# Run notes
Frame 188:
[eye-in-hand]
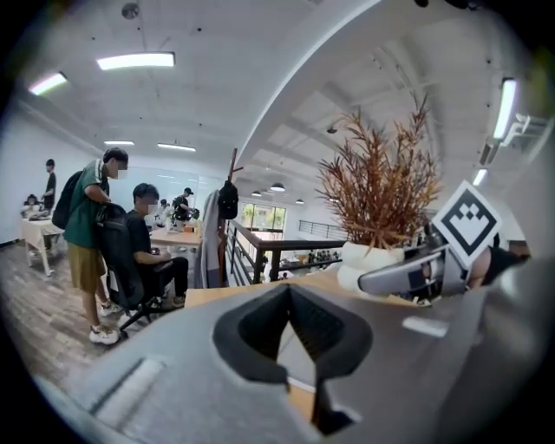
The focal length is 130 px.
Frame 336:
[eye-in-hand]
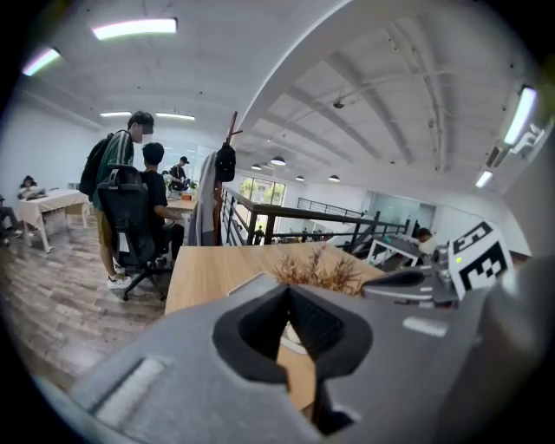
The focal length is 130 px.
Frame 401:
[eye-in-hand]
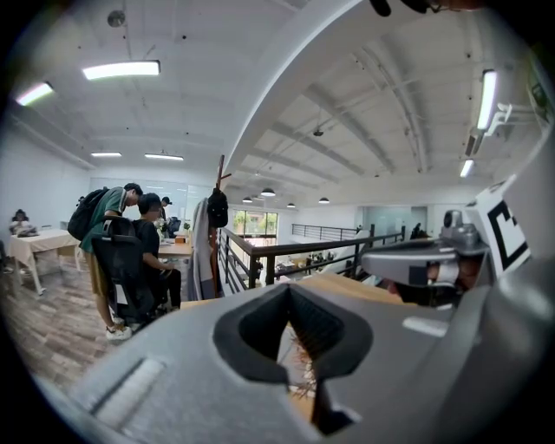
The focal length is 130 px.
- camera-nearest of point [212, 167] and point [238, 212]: point [212, 167]
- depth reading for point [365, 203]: 5.34 m
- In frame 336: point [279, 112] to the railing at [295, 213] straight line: 4.06 m
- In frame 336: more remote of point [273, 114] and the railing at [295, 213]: point [273, 114]
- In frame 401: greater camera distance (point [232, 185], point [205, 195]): point [232, 185]
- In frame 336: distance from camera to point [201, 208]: 0.90 m
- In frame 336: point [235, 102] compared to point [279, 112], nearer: point [235, 102]
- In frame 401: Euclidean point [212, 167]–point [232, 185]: 1.67 m
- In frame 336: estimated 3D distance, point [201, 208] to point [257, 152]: 5.79 m
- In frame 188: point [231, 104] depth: 2.34 m
